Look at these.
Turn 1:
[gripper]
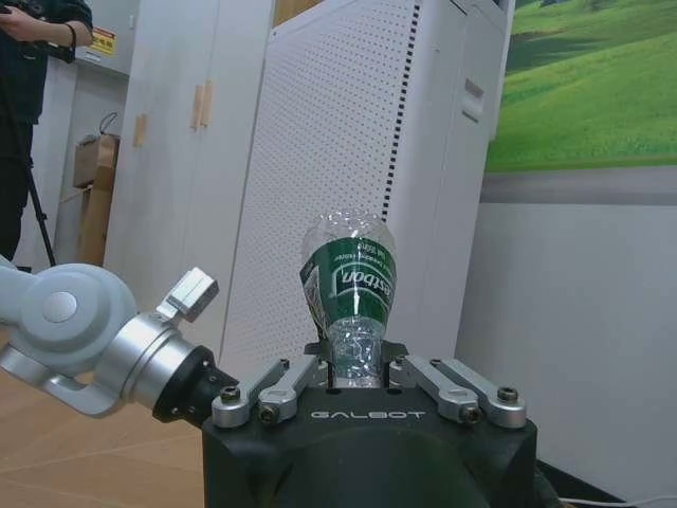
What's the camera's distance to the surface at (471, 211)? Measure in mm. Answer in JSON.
{"result_mm": 894}
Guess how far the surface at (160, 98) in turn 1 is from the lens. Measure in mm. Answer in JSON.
{"result_mm": 1843}
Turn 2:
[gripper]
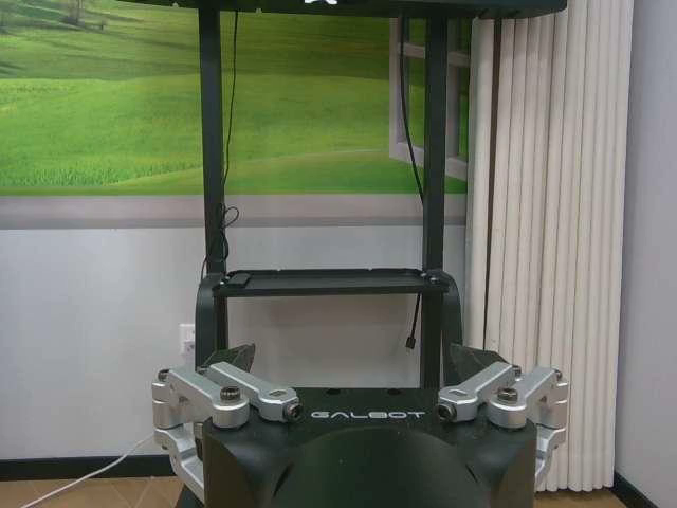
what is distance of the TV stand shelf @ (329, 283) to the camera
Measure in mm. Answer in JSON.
{"result_mm": 870}
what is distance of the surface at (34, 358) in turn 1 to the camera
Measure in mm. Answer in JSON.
{"result_mm": 330}
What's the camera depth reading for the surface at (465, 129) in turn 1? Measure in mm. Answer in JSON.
{"result_mm": 842}
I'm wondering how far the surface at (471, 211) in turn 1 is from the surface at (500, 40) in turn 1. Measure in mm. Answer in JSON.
{"result_mm": 374}
